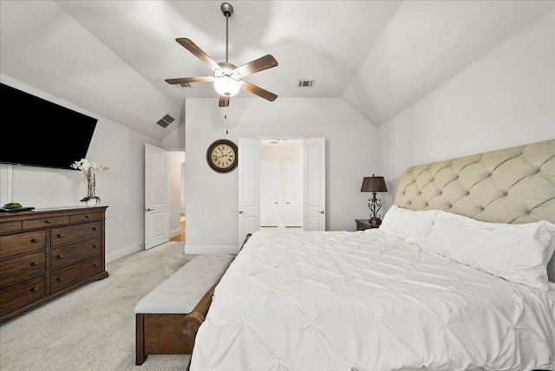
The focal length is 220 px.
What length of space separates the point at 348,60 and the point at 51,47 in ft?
11.6

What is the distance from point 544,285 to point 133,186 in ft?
18.2

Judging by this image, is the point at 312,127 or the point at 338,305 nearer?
the point at 338,305

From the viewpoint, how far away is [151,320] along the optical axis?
5.28ft

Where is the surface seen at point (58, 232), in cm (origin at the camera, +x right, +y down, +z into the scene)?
(-255, 55, 253)

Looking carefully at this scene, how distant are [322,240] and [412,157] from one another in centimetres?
192

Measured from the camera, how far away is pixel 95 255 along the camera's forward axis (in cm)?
302

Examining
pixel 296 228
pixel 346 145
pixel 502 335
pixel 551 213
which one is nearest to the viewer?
pixel 502 335

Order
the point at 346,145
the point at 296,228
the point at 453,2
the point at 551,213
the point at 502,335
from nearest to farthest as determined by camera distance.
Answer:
the point at 502,335 < the point at 551,213 < the point at 453,2 < the point at 346,145 < the point at 296,228

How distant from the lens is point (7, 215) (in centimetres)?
204

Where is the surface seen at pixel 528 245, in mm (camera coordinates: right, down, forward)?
(1446, 347, 1253)

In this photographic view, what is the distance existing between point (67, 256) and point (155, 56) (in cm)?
277

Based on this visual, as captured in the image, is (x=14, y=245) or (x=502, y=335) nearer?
(x=502, y=335)

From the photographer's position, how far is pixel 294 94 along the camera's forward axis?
165 inches

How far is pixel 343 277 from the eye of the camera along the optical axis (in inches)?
52.9

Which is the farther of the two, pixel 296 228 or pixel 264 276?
pixel 296 228

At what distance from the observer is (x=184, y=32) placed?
8.18 ft

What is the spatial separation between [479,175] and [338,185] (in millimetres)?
2488

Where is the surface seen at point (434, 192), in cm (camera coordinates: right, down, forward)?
(170, 8, 236)

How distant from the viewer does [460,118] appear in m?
2.25

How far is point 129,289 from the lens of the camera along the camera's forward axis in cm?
282

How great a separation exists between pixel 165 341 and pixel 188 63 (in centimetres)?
326

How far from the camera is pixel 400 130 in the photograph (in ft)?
11.2
